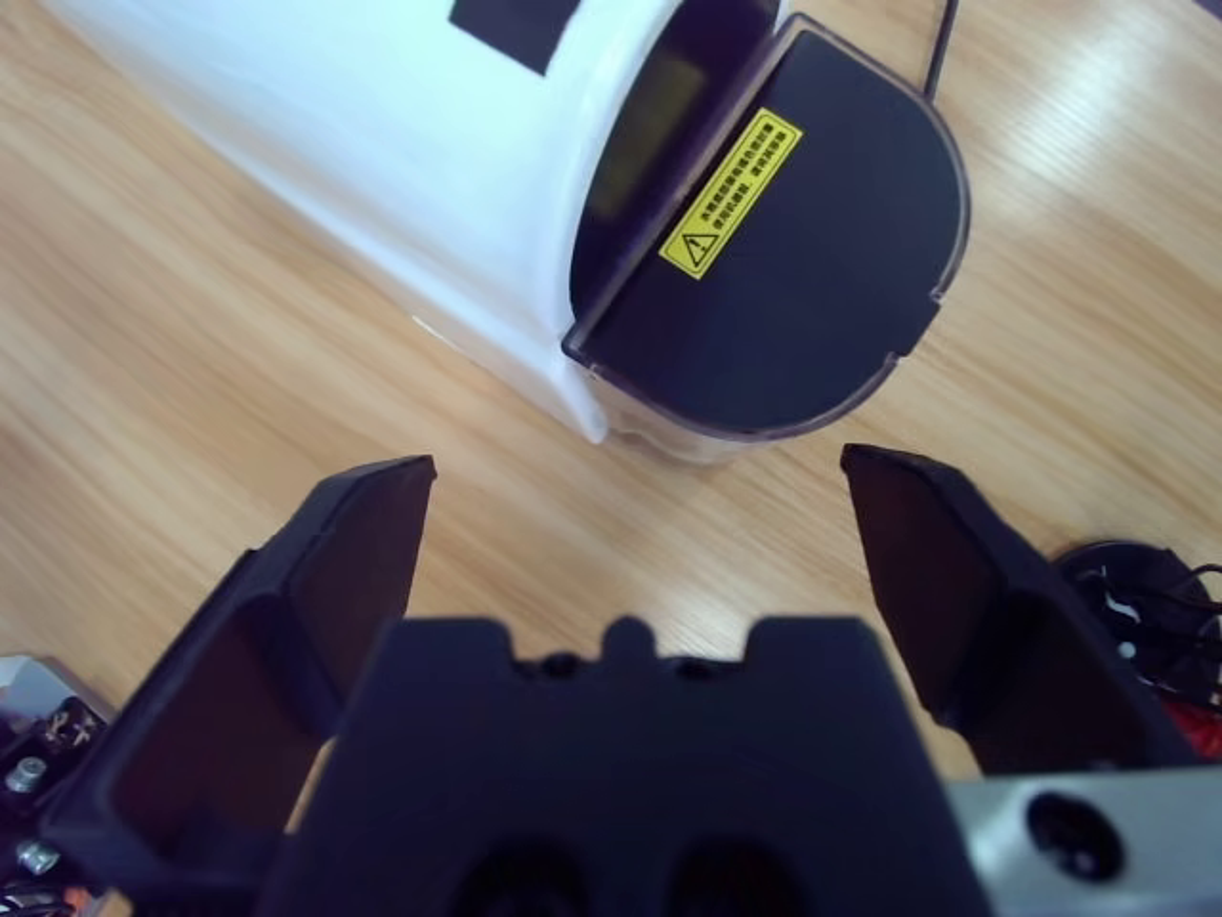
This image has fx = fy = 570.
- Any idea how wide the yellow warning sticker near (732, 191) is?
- 12 millimetres
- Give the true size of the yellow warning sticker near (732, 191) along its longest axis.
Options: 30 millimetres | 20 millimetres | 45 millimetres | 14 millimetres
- 45 millimetres
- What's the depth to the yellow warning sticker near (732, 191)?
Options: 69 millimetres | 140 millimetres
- 140 millimetres
